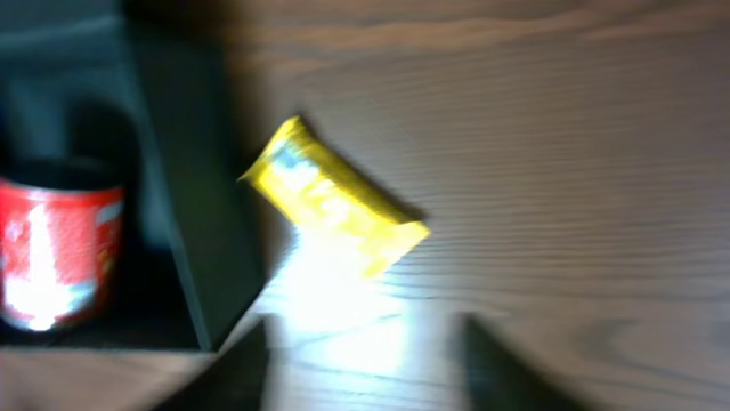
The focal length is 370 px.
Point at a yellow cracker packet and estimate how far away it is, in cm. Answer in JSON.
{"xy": [302, 177], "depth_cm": 24.1}
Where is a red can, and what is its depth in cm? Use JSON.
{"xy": [59, 194], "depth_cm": 22.3}
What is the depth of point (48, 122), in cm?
27.8
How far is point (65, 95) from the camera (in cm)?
26.8
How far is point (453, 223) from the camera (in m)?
0.25
